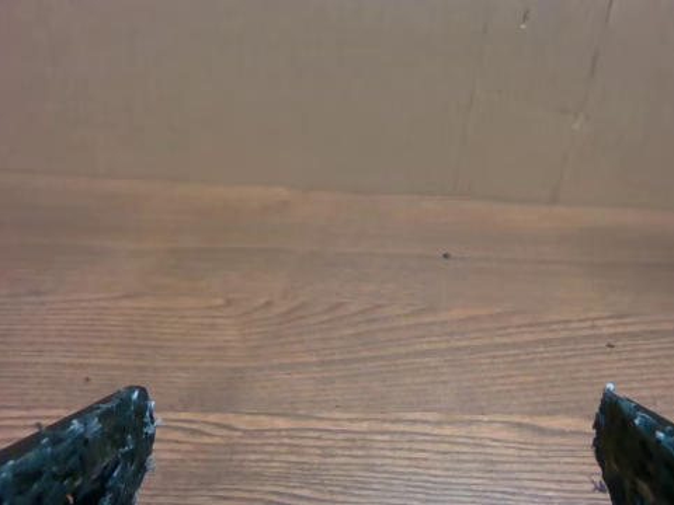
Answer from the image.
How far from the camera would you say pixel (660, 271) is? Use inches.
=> Depth: 18.4 inches.
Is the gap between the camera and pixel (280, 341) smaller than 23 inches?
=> Yes
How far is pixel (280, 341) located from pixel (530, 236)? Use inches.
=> Best guess: 13.1 inches.
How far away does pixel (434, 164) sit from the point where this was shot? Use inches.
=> Looks like 23.8 inches.
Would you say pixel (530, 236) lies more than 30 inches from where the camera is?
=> No
